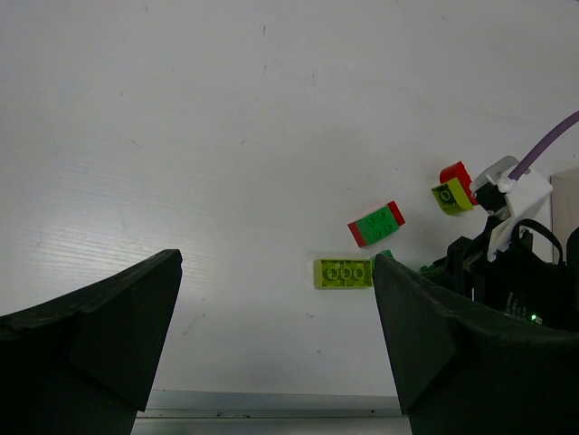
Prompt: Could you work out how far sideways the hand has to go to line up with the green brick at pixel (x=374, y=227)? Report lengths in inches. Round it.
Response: 4 in right

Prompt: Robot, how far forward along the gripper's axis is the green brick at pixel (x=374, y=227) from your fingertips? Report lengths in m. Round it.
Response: about 0.17 m

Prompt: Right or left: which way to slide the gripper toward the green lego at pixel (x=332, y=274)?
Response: right

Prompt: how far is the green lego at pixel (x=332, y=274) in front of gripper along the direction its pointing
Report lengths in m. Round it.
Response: about 0.13 m

